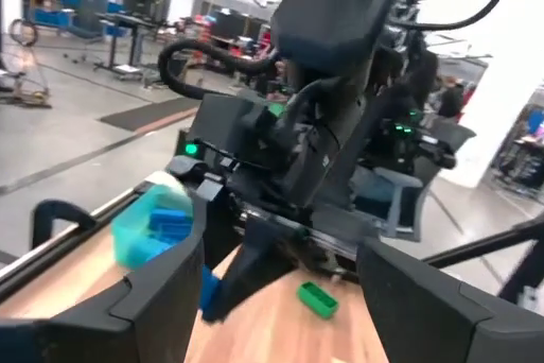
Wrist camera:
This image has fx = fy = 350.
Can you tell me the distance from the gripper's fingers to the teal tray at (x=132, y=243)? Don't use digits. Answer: Forty-four centimetres.
